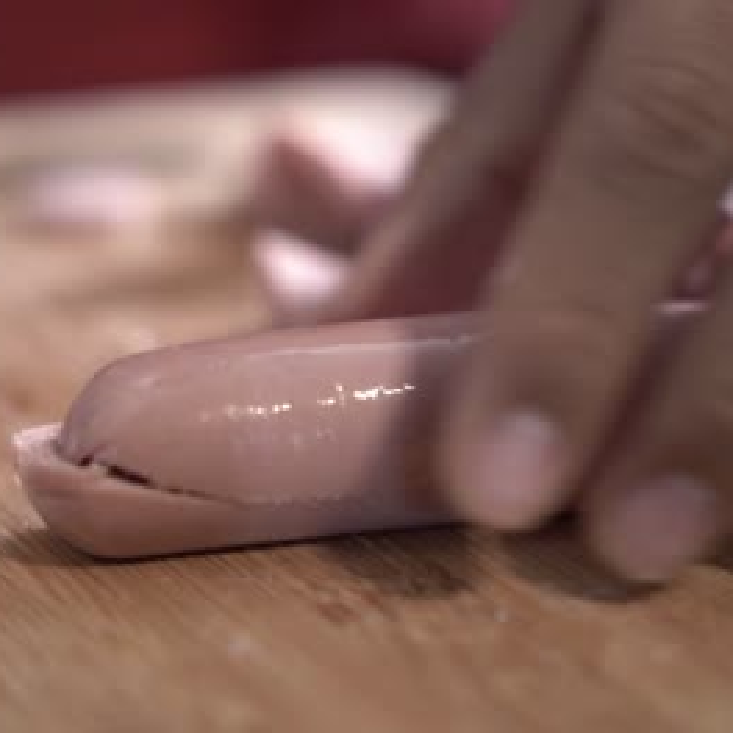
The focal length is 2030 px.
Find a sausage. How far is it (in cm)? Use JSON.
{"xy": [251, 442], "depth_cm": 22.5}
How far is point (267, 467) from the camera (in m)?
0.226
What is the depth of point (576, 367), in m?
0.200
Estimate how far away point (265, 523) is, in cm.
23.0
